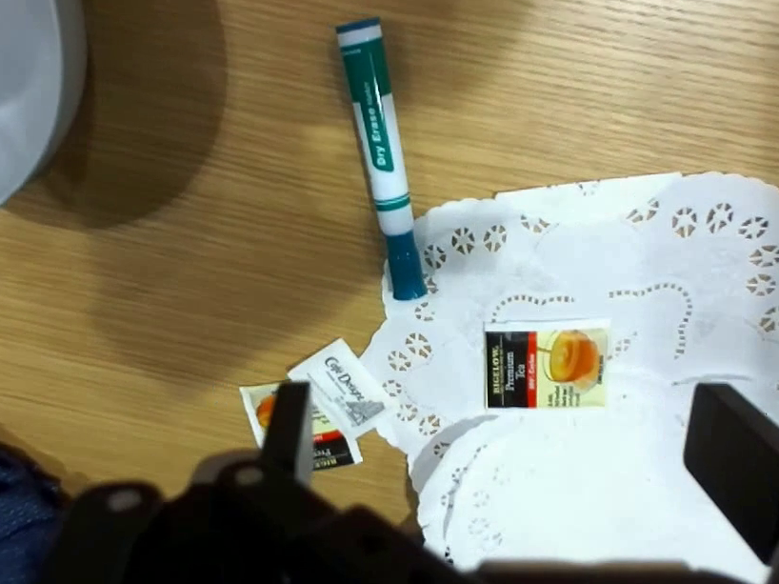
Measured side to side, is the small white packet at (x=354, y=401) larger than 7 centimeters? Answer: No.
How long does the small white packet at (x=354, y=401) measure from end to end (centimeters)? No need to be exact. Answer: 6 centimeters.
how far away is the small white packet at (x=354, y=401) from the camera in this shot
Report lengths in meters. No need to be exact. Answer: 0.41 meters.
